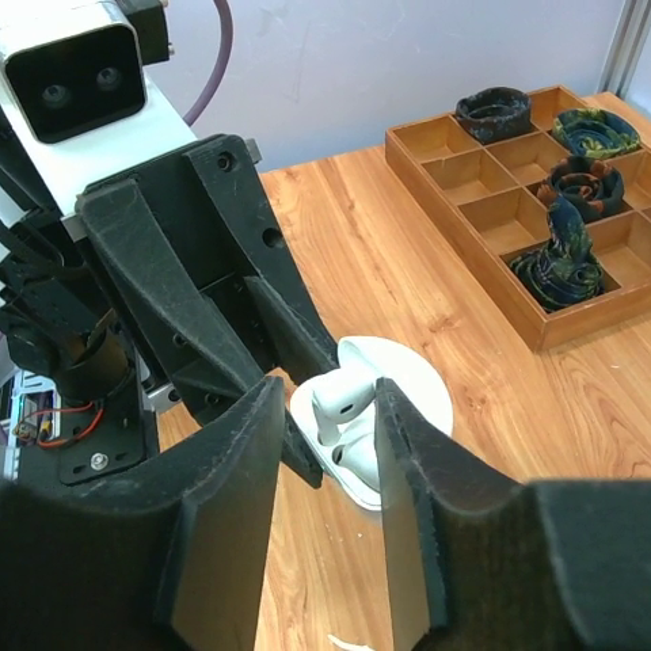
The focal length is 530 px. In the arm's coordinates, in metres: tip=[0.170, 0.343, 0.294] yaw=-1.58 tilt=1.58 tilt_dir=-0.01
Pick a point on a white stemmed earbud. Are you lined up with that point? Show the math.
White stemmed earbud: pixel (345, 393)
Where the gripper would land, going straight down: (328, 391)
Offset right in the picture ~ 0.005 m
Offset up in the picture ~ -0.002 m
Picture right, in the arm's axes = (cos(yaw), sin(yaw)) = (cos(-1.58), sin(-1.58)) = (-0.009, -1.000)
Picture up, in the arm's axes = (-sin(yaw), cos(yaw)) = (1.000, -0.009)
Move = offset right * picture right + offset up * picture up = 0.005 * (-0.009, -1.000) + (-0.002) * (1.000, -0.009) = (-0.002, -0.005) m
New position = tip + move = (0.170, 0.343) + (-0.002, -0.005) = (0.168, 0.338) m
Length of the move = sqrt((-0.002)**2 + (-0.005)**2) = 0.005 m
Lined up (within 0.02 m)? 0.005 < 0.02, so yes
